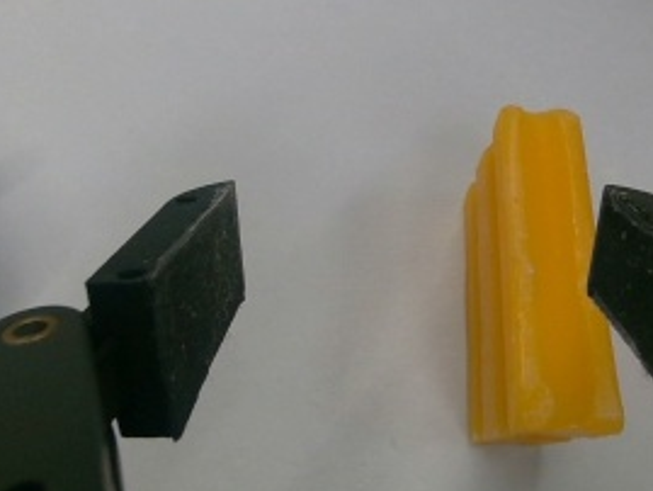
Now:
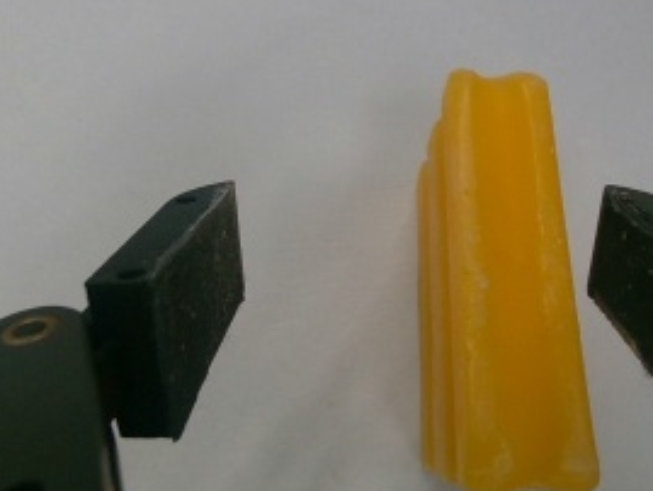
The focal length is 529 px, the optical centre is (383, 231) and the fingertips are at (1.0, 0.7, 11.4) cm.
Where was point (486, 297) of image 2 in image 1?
[533, 280]
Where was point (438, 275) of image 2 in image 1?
[487, 271]
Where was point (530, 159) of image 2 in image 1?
[567, 175]
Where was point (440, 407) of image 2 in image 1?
[490, 376]
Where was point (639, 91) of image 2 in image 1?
out of view
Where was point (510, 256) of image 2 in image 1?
[552, 250]
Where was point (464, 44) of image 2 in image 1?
[508, 89]
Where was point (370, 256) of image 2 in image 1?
[422, 262]
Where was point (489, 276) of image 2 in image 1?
[535, 264]
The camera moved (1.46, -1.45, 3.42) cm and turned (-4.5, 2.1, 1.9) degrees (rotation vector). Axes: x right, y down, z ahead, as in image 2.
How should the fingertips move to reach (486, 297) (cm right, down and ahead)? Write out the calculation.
Match in image 1: (533, 280)
Lens distortion: small
Corrected for the turn = (533, 280) rotated by (4.5, -2.1, -1.9) degrees = (513, 233)
Disparity in y = 233 - 297 = -64 px
Pixels from centre = 233 - 231 = 2 px
Depth = (focal length × move down - pixels from centre × move ahead) / disparity = (529 × (-1.45) - 2 × 3.42) / (-64) = (-767.05 - 6.84) / (-64) = -773.89 / (-64) = 12.1 cm
Right of the camera = (x - centre x) × depth / focal length = (486 - 383) × 12.1 / 529 = 2.4 cm
Down from the camera = (y - centre y) × depth / focal length = (297 - 231) × 12.1 / 529 = 1.5 cm
Offset = (right, down, depth) - fingertips = (2.4, 1.5, 12.1) - (1.0, 0.7, 11.4) = (1.4, 0.8, 0.7) cm
Between the fingers? yes
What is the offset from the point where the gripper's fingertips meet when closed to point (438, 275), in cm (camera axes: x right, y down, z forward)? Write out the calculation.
Match in image 1: (487, 271)
Lens distortion: small
Corrected for the turn = (487, 271) rotated by (4.5, -2.1, -1.9) degrees = (467, 226)
Disparity in y = 226 - 275 = -49 px
Pixels from centre = 226 - 231 = -5 px
Depth = (focal length × move down - pixels from centre × move ahead) / disparity = (529 × (-1.45) - (-5) × 3.42) / (-49) = (-767.05 - (-17.1)) / (-49) = -749.95 / (-49) = 15.3 cm
Right of the camera = (x - centre x) × depth / focal length = (438 - 383) × 15.3 / 529 = 1.6 cm
Down from the camera = (y - centre y) × depth / focal length = (275 - 231) × 15.3 / 529 = 1.3 cm
Offset = (right, down, depth) - fingertips = (1.6, 1.3, 15.3) - (1.0, 0.7, 11.4) = (0.6, 0.6, 3.9) cm
Between the fingers? no
